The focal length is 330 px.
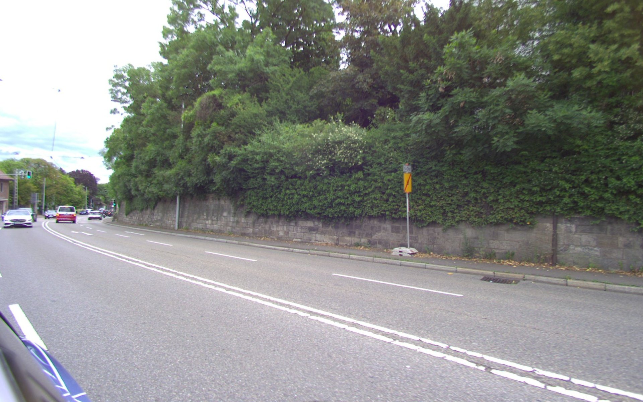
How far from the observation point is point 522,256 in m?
9.36

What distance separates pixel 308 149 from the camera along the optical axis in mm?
13960

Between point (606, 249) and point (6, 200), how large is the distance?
80471mm

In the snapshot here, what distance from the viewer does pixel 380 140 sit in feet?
42.3

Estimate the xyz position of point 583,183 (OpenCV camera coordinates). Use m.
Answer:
(6.64, -0.41, 8.31)

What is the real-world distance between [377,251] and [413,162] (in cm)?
343

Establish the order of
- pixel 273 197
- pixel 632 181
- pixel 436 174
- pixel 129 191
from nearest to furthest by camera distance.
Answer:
pixel 632 181 < pixel 436 174 < pixel 273 197 < pixel 129 191

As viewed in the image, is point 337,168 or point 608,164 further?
point 337,168

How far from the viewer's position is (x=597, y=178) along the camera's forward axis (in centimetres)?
817

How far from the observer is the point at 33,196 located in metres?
67.3

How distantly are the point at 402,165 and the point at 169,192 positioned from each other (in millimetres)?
18397

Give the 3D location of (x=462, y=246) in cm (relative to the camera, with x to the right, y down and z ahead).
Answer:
(456, 141, 1044)

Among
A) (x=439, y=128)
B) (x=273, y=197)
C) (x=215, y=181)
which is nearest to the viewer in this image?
(x=439, y=128)

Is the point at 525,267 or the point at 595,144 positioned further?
the point at 525,267

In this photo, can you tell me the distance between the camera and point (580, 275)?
7.93m

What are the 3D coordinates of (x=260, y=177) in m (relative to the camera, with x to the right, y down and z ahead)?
(-2.81, -1.10, 16.66)

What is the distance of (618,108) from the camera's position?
825 centimetres

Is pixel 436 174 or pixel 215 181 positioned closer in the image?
pixel 436 174

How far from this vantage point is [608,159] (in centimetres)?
796

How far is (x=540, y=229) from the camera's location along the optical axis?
9.18 meters

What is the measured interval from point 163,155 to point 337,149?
1758 centimetres

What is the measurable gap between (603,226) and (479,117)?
4086 mm

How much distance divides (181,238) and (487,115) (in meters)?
18.2
